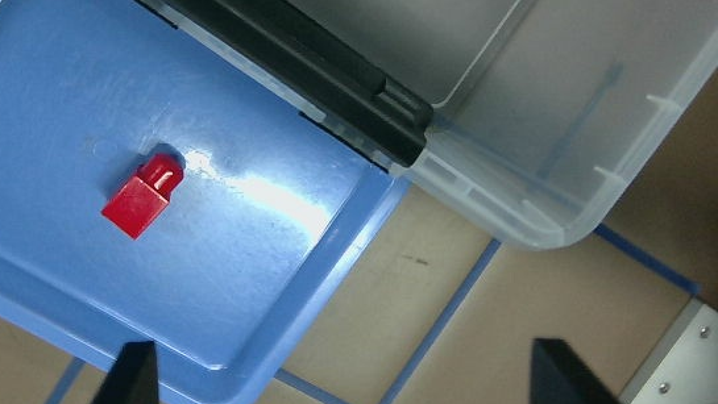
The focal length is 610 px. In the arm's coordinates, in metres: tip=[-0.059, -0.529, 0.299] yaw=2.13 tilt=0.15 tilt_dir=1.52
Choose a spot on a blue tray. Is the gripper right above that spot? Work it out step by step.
Blue tray: at (37, 84)
Where the gripper would land: (266, 129)
Gap right in the image ≈ -0.160 m
Gap up in the image ≈ 0.036 m
Image right, in the arm's axes = (cos(yaw), sin(yaw)) = (cos(2.13), sin(2.13)) = (-0.531, 0.848)
Image up, in the arm's axes = (-sin(yaw), cos(yaw)) = (-0.848, -0.531)
Move = gap right * image right + gap up * image up = -0.160 * (-0.531, 0.848) + 0.036 * (-0.848, -0.531) = (0.054, -0.155) m
New position = tip + move = (-0.059, -0.529) + (0.054, -0.155) = (-0.005, -0.684) m
Length of the move = sqrt(0.054^2 + (-0.155)^2) = 0.164 m
Lined up (within 0.02 m)? 0.164 >= 0.02, so no
